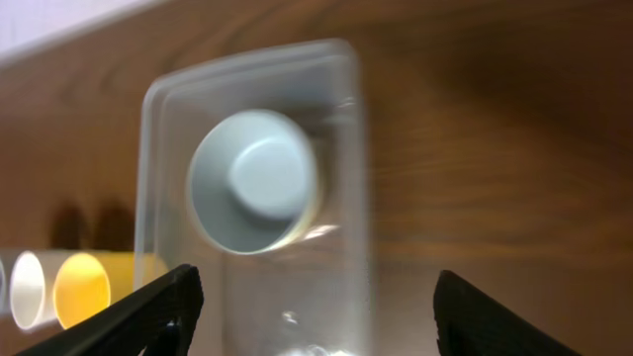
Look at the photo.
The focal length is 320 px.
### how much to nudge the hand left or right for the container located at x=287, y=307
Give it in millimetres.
left: 27 mm

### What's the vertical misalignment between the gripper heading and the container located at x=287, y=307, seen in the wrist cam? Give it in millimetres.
down: 176 mm

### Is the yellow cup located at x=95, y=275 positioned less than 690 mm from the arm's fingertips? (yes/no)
yes

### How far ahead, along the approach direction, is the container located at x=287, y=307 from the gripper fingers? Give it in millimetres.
approx. 162 mm

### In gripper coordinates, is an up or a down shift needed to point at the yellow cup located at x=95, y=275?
down

